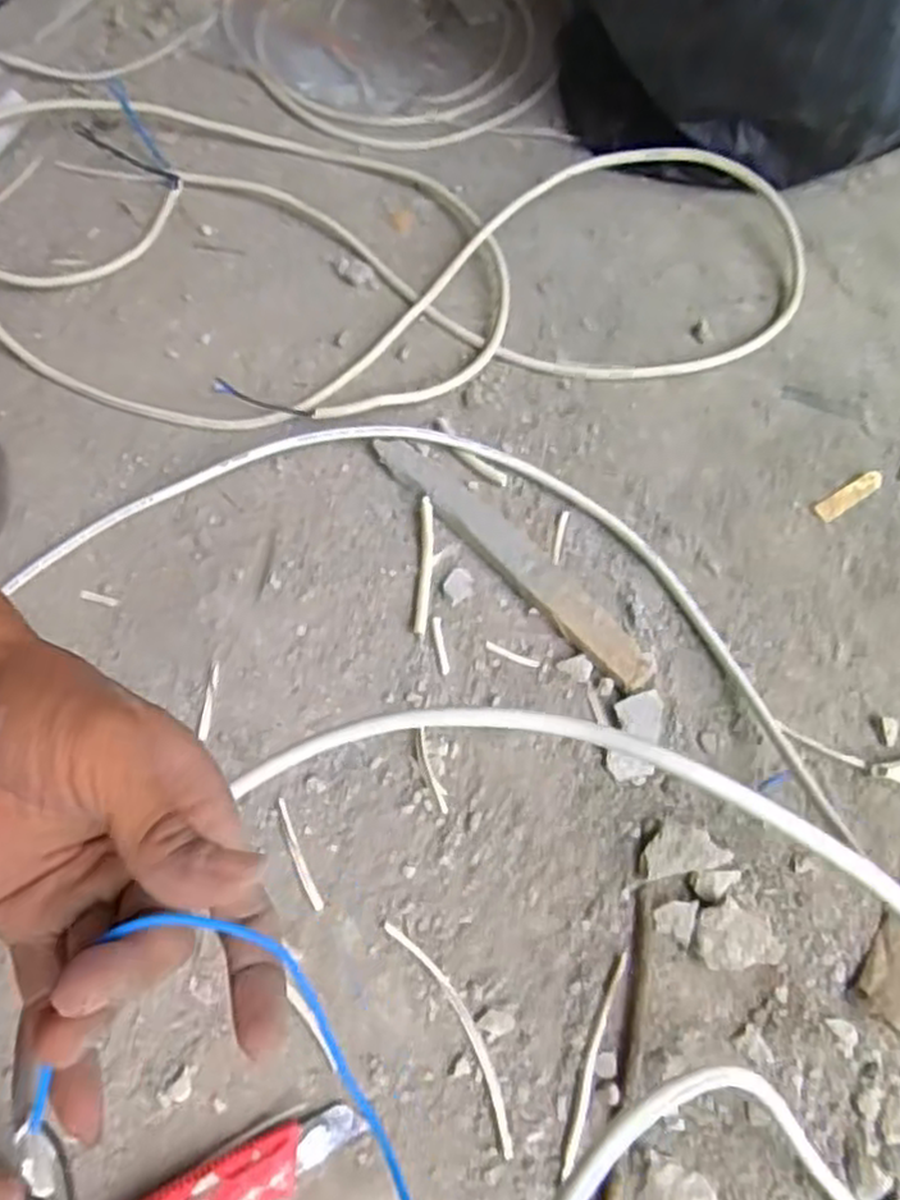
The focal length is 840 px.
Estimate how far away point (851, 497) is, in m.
0.623
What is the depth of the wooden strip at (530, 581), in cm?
60.2
